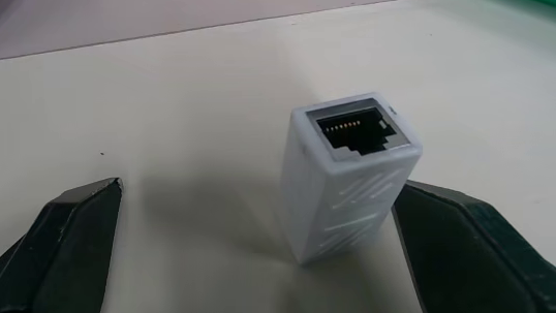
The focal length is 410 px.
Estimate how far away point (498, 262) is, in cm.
6.4
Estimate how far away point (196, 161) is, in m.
0.11
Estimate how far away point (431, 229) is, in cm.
8.1
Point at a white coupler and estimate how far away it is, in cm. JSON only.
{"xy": [348, 177], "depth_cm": 7.5}
